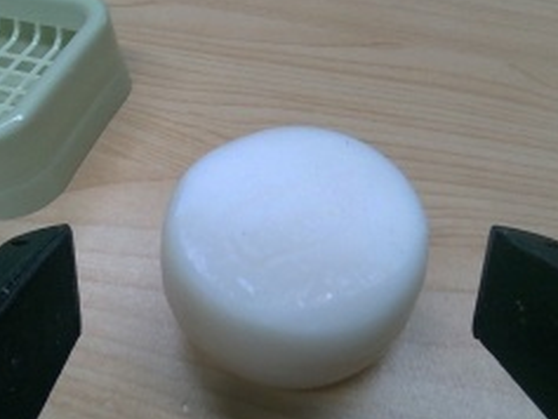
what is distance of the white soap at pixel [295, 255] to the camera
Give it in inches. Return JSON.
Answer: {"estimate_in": 4.5}
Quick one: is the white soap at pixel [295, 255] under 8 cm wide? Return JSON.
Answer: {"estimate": true}
